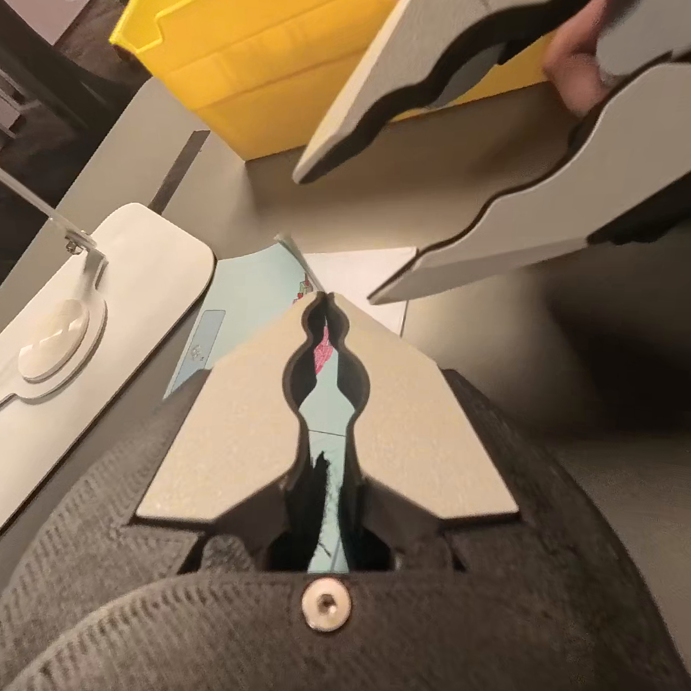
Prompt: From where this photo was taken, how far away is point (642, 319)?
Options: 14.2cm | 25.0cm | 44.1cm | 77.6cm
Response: 14.2cm

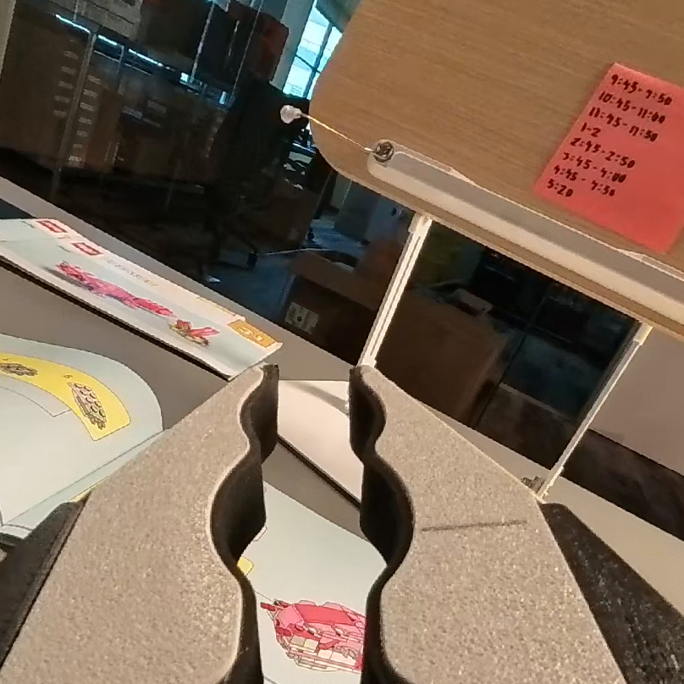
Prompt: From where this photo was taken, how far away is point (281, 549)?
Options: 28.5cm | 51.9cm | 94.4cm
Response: 28.5cm

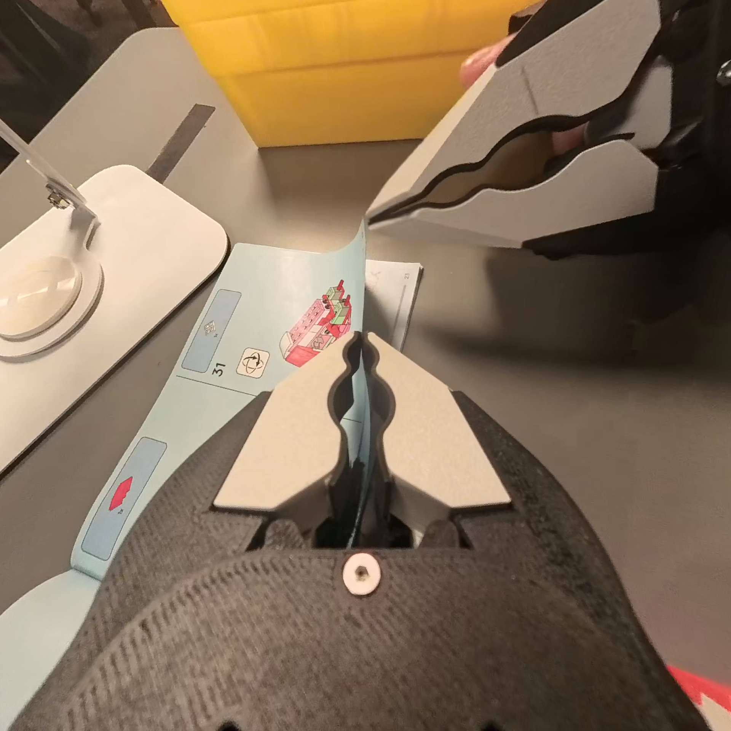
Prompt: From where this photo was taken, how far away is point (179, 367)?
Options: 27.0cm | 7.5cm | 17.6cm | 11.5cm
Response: 17.6cm

